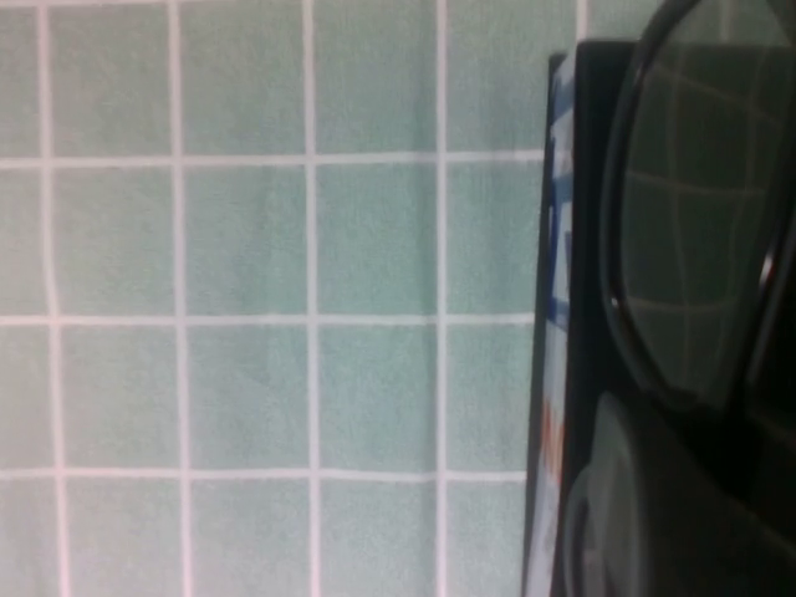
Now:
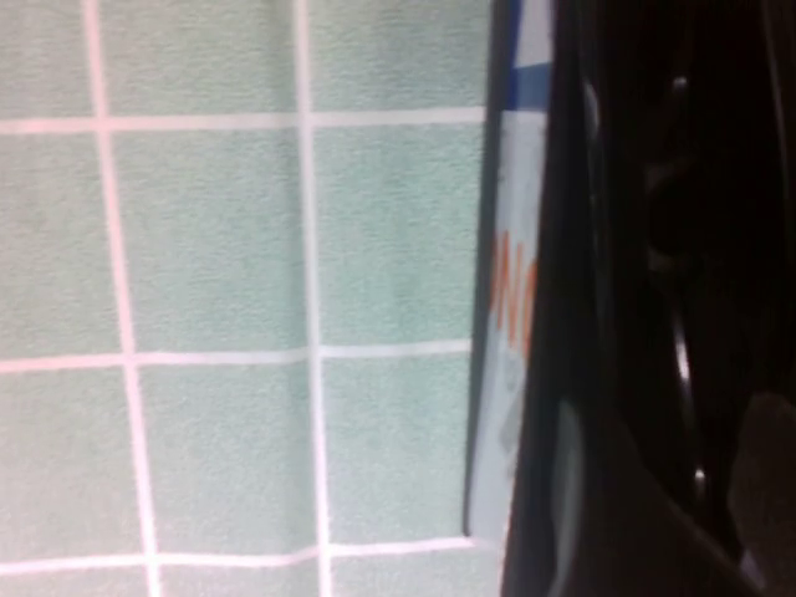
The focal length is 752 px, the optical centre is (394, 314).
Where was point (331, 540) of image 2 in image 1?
out of view
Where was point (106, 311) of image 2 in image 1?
[303, 440]
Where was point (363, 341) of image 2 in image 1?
[476, 470]
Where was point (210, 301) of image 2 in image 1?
[372, 436]
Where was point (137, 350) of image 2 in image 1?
[320, 468]
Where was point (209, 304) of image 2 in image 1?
[371, 438]
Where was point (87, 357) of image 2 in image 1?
[287, 472]
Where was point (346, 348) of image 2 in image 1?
[463, 474]
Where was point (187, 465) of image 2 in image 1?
[347, 554]
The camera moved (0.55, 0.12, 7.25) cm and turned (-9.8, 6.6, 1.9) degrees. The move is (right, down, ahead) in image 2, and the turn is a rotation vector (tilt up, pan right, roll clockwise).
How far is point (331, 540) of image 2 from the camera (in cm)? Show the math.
Same point in image 1: out of view, so can't triangulate
Estimated depth ~ 17.3 cm
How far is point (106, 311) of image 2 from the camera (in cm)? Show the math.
Same point in image 1: (303, 440)
Lens distortion: small
Corrected for the turn = (303, 440) rotated by (9.8, -6.6, -1.9) degrees = (217, 316)
Shift in x = 217 - 106 = 111 px
Pixels from centre = 217 - 394 = -177 px
Depth = (focal length * move right - pixels from centre * move ahead) / shift = (752 * 0.55 - (-177) * 7.25) / 111 = (413.6 - (-1283.25)) / 111 = 1696.85 / 111 = 15.3 cm
